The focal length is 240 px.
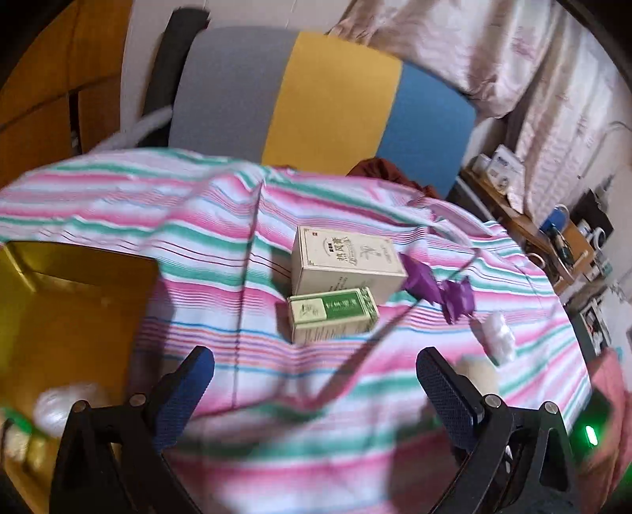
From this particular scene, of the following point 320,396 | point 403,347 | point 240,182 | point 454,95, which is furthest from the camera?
point 454,95

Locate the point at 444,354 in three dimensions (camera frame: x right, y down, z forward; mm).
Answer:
(145, 86, 232)

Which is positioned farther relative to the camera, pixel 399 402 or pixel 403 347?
pixel 403 347

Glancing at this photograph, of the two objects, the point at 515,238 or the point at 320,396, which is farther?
the point at 515,238

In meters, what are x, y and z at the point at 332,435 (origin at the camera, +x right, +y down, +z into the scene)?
(0.013, 0.117, 0.151)

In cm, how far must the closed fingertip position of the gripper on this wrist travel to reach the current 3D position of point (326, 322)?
5.5

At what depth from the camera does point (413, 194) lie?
0.403 meters

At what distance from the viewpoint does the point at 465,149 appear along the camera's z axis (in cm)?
74.8

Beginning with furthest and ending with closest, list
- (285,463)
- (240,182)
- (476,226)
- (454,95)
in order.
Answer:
(454,95) > (476,226) > (240,182) > (285,463)

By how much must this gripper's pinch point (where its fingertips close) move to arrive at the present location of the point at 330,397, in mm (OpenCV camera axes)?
(13, 57, 38)

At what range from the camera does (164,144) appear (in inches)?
26.84

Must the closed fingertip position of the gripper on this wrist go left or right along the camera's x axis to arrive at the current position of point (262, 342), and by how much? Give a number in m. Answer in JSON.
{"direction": "left", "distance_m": 0.041}

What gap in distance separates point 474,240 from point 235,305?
2.050ft

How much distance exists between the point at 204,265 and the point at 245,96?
0.715m

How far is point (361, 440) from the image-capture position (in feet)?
0.496

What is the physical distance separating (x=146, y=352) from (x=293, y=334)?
0.368 feet

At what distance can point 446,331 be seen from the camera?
0.257m

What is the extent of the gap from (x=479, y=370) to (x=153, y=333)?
0.284m

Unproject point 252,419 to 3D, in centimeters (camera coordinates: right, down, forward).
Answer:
(-4.1, 9.5, 13.8)

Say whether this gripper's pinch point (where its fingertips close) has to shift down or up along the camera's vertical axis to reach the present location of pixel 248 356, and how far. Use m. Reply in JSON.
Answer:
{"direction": "down", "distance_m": 0.026}

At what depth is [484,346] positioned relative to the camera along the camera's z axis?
0.853ft

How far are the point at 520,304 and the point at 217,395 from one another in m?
0.536

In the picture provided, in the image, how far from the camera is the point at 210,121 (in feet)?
2.149

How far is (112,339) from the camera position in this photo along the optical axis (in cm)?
14.2

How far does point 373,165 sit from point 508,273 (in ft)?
1.388

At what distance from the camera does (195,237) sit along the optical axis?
22.9cm

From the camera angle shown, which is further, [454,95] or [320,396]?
[454,95]
